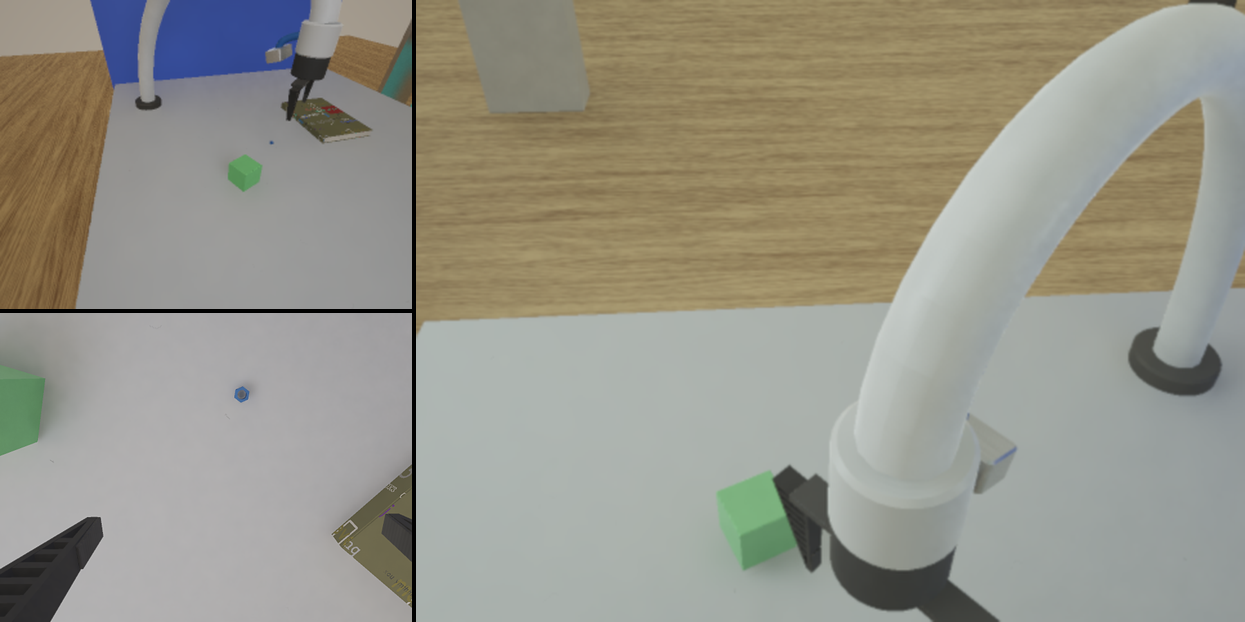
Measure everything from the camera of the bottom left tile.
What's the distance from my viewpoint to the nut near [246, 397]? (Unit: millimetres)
204 mm
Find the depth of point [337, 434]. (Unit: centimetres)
21.5 cm
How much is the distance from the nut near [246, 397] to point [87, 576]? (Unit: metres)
0.206 m
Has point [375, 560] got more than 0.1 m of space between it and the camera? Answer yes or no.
Yes
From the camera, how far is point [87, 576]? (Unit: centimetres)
25.9 cm
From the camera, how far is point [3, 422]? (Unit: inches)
6.9 in
